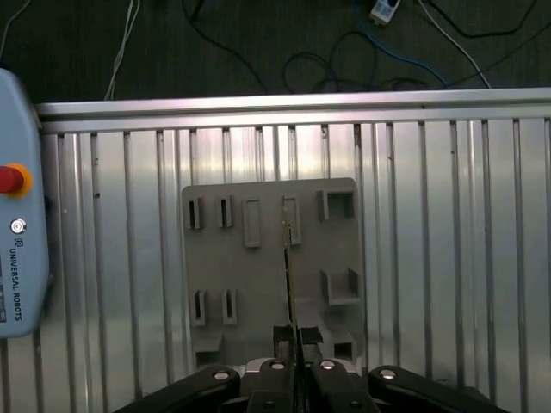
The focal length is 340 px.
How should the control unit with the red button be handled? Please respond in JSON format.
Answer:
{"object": "control unit with red button", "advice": ["Hold it securely by its casing", "Avoid pressing the red button unintentionally", "Keep the red button accessible", "Do not drop it"]}
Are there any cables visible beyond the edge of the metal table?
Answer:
Yes, several cables are visible there.
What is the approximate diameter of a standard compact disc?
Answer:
About 12 centimetres
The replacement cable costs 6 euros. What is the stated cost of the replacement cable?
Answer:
6 euros
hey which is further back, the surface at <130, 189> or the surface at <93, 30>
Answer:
the surface at <93, 30>
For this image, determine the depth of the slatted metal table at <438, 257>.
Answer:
about 41.7 centimetres
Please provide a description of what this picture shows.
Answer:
The picture shows a robot gripper above a grey fixture with raised slots and holders, resting on a grooved metal table beside a blue control unit, with cables on the dark floor beyond.
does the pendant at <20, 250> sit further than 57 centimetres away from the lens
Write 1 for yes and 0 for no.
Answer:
0
